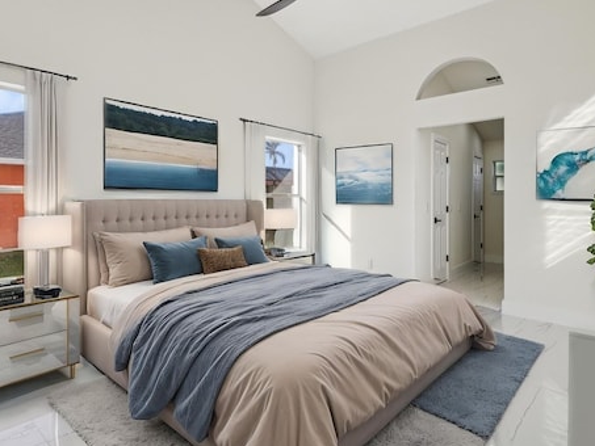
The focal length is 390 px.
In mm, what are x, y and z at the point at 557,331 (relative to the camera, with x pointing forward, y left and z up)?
(4078, -2453, -1024)

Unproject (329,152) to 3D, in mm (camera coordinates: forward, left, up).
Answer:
(5853, -445, 1064)

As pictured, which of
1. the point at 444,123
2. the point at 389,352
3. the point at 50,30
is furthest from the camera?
the point at 444,123

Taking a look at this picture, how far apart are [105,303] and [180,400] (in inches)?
50.1

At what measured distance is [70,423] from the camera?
212cm

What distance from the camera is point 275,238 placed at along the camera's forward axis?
5459 millimetres

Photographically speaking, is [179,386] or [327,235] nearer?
[179,386]

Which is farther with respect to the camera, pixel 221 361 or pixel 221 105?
pixel 221 105

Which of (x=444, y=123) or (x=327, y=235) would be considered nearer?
(x=444, y=123)

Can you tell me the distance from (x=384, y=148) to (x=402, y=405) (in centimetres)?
368

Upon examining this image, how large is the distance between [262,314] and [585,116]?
3.91 m

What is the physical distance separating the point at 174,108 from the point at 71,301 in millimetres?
2209

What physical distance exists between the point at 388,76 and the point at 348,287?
3507 mm

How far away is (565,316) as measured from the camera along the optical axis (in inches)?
169

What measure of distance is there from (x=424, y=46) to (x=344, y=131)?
4.78 ft

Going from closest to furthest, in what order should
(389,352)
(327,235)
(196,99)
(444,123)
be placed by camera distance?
(389,352), (196,99), (444,123), (327,235)

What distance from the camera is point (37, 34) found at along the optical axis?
2.83 metres

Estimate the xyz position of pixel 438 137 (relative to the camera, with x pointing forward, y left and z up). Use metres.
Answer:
(6.00, -2.05, 1.30)

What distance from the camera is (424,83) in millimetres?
5074

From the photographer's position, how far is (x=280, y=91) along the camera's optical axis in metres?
5.29

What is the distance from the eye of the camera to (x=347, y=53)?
560 centimetres

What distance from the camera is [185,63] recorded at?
399cm

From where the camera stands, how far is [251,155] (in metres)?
4.81
